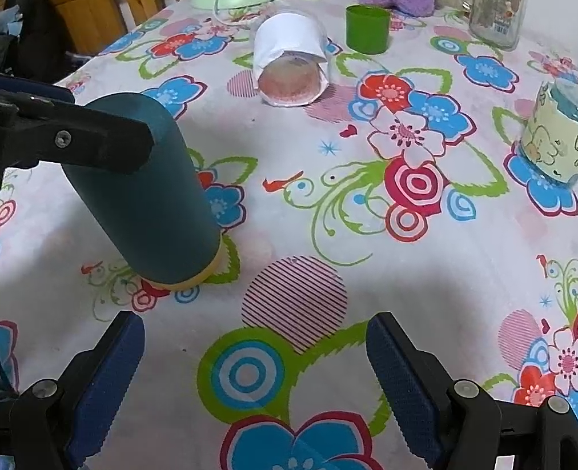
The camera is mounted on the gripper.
How far does the teal cup at (149, 200) lie from the point of view of this shot?
A) 90 millimetres
B) 141 millimetres
B) 141 millimetres
Would you say the surface at (257, 325) lies more than 90 millimetres from where the camera is?
A) No
B) Yes
B) Yes
Give the depth of the surface at (265, 153) relative to the camera.
A) 266 millimetres
B) 540 millimetres
A) 266 millimetres
For this photo, is the surface at (351, 112) or the surface at (144, 398) closer to the camera?
A) the surface at (351, 112)
B) the surface at (144, 398)
B) the surface at (144, 398)
